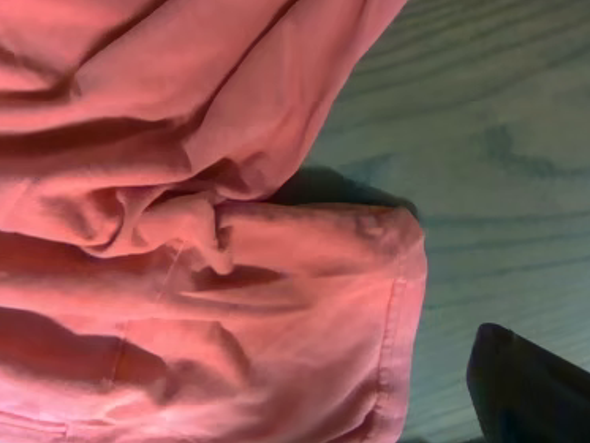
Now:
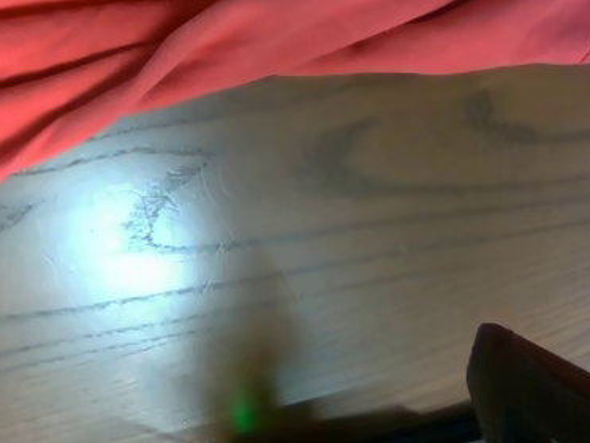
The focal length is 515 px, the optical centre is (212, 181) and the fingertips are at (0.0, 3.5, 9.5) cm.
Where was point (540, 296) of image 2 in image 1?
[564, 329]
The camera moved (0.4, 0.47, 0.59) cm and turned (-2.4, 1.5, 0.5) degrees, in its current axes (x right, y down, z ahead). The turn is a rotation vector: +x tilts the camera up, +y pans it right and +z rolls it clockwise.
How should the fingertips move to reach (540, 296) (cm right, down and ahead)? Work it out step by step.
In image 1: (564, 329)
Lens distortion: small
With the camera's turn undone = (564, 329) rotated by (2.4, -1.5, -0.5) degrees = (542, 301)
Disparity in y = 301 - 296 = 5 px, too small to triangulate
Depth ≈ 28.7 cm
Right of the camera ≈ 18.5 cm
Down from the camera ≈ 6.5 cm
From the fingertips = (right, down, depth) - fingertips = (18.5, 6.5, 28.7) - (0.0, 3.5, 9.5) = (18.5, 3.0, 19.2) cm
Between the fingers? no
